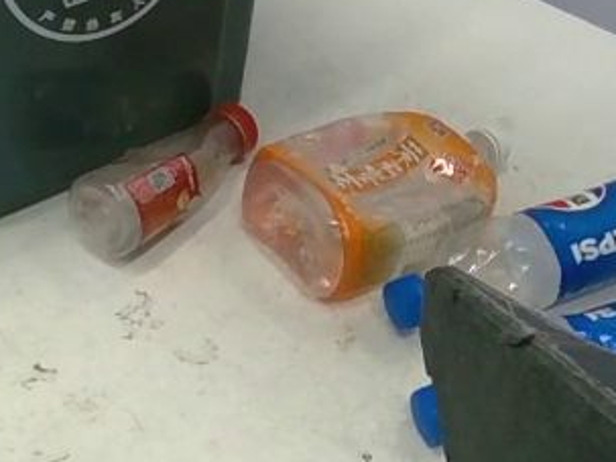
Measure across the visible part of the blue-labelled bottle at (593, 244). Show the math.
Physical span ≈ 5.6 cm
Edge pixels: (576, 193), (607, 284)
Span in pixels = √((607 - 576)² + (284 - 193)²) = 96 px
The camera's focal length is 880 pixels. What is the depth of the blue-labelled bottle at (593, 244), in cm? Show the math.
Depth = focal length · physical span / span in pixels = 880 · 5.6 / 96 = 51.3 cm
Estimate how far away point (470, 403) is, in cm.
12.2
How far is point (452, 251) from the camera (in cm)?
54.1
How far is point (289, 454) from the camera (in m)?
0.467
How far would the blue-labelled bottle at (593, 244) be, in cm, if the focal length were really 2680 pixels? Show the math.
Depth = focal length · physical span / span in pixels = 2680 · 5.6 / 96 = 156.3 cm
